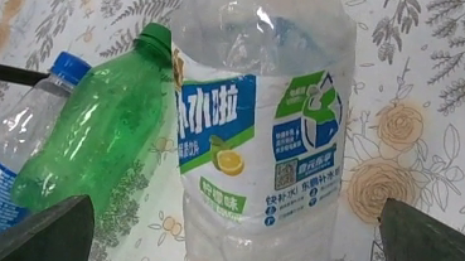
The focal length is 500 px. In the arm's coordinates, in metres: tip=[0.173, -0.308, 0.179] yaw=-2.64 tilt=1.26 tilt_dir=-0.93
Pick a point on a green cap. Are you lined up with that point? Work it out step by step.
Green cap: at (153, 42)
Going straight down, the gripper lands at: (314, 251)
Offset right in the image ≈ -0.125 m
Offset up in the image ≈ 0.163 m
Image right, in the arm's axes = (cos(yaw), sin(yaw)) = (cos(-2.64), sin(-2.64)) = (-0.877, -0.481)
Image up, in the arm's axes = (-sin(yaw), cos(yaw)) = (0.481, -0.877)
Move = offset right × image right + offset up × image up = -0.125 × (-0.877, -0.481) + 0.163 × (0.481, -0.877) = (0.188, -0.083) m
Target = tip + move = (0.173, -0.308) + (0.188, -0.083) = (0.361, -0.391) m
Length of the move = √(0.188² + (-0.083)²) = 0.206 m
Lined up (within 0.02 m)? 0.206 ≥ 0.02, so no
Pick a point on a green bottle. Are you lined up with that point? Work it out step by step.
Green bottle: at (110, 120)
Going straight down, the gripper lands at: (314, 251)
Offset right in the image ≈ -0.143 m
Offset up in the image ≈ 0.099 m
Image right, in the arm's axes = (cos(yaw), sin(yaw)) = (cos(-2.64), sin(-2.64)) = (-0.877, -0.481)
Image up, in the arm's axes = (-sin(yaw), cos(yaw)) = (0.481, -0.877)
Move = offset right × image right + offset up × image up = -0.143 × (-0.877, -0.481) + 0.099 × (0.481, -0.877) = (0.173, -0.018) m
Target = tip + move = (0.173, -0.308) + (0.173, -0.018) = (0.346, -0.326) m
Length of the move = √(0.173² + (-0.018)²) = 0.174 m
Lined up (within 0.02 m)? 0.174 ≥ 0.02, so no
